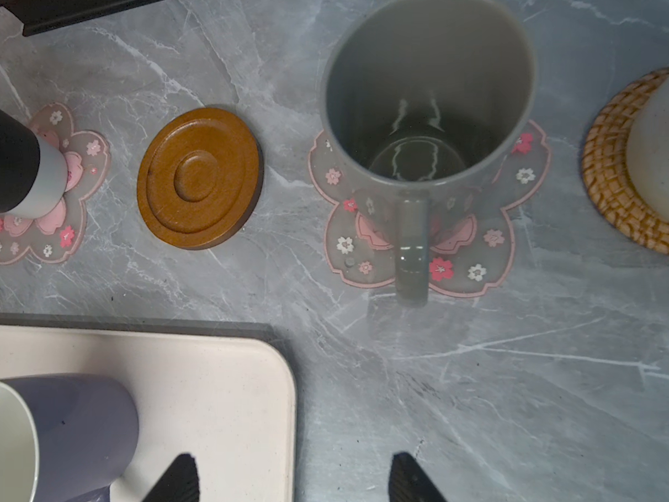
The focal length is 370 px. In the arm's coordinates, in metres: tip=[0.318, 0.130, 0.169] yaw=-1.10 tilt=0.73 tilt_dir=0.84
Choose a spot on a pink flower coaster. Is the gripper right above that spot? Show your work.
Pink flower coaster: at (491, 249)
Going straight down, the gripper lands at: (363, 394)
Error right in the image: about 0.083 m
Error up in the image: about 0.083 m
Image right, in the arm's axes = (cos(yaw), sin(yaw)) = (cos(-1.10), sin(-1.10)) = (0.454, -0.891)
Image up, in the arm's axes = (-sin(yaw), cos(yaw)) = (0.891, 0.454)
Move = error right * image right + error up * image up = 0.083 * (0.454, -0.891) + 0.083 * (0.891, 0.454) = (0.112, -0.036) m
Target = tip + move = (0.318, 0.130) + (0.112, -0.036) = (0.430, 0.094) m
Length of the move = sqrt(0.112^2 + (-0.036)^2) = 0.118 m
Lined up (within 0.02 m)? 0.118 >= 0.02, so no
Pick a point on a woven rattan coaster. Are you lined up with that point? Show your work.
Woven rattan coaster: at (607, 180)
Going straight down, the gripper lands at: (363, 394)
Error right in the image: about 0.147 m
Error up in the image: about 0.116 m
Image right, in the arm's axes = (cos(yaw), sin(yaw)) = (cos(-1.10), sin(-1.10)) = (0.454, -0.891)
Image up, in the arm's axes = (-sin(yaw), cos(yaw)) = (0.891, 0.454)
Move = error right * image right + error up * image up = 0.147 * (0.454, -0.891) + 0.116 * (0.891, 0.454) = (0.170, -0.078) m
Target = tip + move = (0.318, 0.130) + (0.170, -0.078) = (0.488, 0.052) m
Length of the move = sqrt(0.170^2 + (-0.078)^2) = 0.187 m
Lined up (within 0.02 m)? 0.187 >= 0.02, so no
